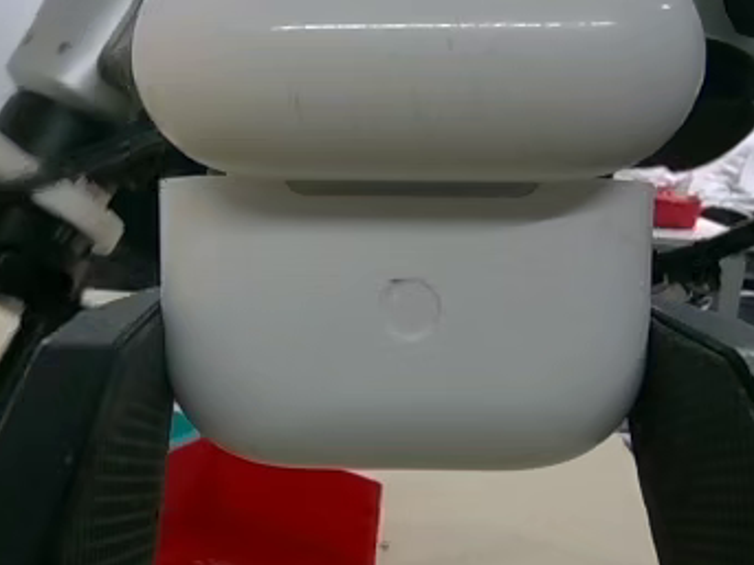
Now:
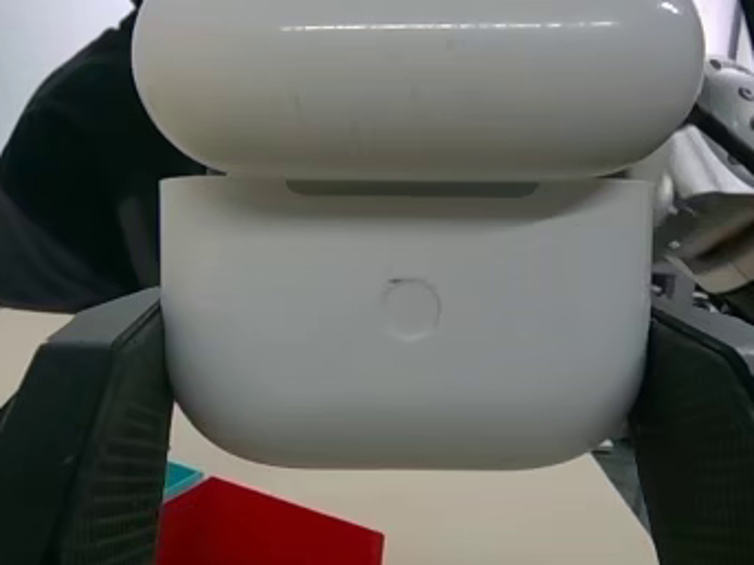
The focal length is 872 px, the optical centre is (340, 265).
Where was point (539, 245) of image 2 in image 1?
moved
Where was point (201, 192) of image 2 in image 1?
on the gripper
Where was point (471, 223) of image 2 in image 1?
moved
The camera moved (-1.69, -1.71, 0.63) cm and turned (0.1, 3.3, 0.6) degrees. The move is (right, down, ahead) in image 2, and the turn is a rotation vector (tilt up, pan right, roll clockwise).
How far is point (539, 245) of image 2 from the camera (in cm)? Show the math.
In image 1: it moved, so can't triangulate
Depth ~ 8.6 cm
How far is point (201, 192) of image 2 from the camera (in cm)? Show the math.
In image 1: it moves with the camera, so can't triangulate
Depth ~ 8.9 cm
